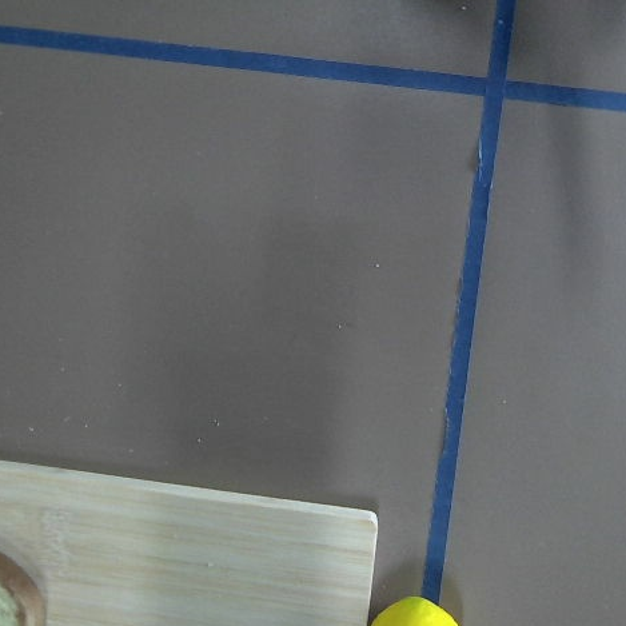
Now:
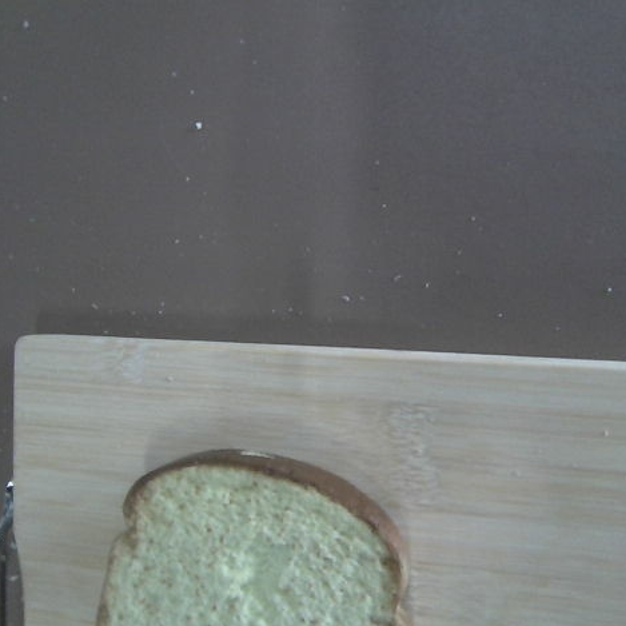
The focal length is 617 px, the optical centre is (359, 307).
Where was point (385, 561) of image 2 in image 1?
[17, 614]
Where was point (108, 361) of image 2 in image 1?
out of view
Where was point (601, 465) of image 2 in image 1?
[170, 556]
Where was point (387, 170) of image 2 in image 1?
[66, 346]
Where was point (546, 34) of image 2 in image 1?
[174, 273]
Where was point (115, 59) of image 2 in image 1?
out of view
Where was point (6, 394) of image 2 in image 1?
out of view
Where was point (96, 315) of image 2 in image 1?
out of view
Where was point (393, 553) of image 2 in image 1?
[22, 610]
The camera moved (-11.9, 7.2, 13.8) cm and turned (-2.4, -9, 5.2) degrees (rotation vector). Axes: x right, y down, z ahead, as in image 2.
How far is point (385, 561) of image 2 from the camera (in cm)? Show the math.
In image 1: (17, 614)
Lens distortion: small
With the camera's turn undone = (17, 614) rotated by (2.4, 9, -5.2) degrees = (164, 587)
Parallax in x = 164 - 385 = -221 px
Pixels from centre = 164 - 359 = -195 px
Depth = (focal length · move right - pixels from centre · move ahead) / parallax = (617 · (-11.9) - (-195) · 13.8) / (-221) = (-7342.3 - (-2691)) / (-221) = -4651.3 / (-221) = 21.0 cm
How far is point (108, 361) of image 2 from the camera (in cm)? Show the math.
In image 1: out of view, so can't triangulate
Depth ≈ 24.6 cm
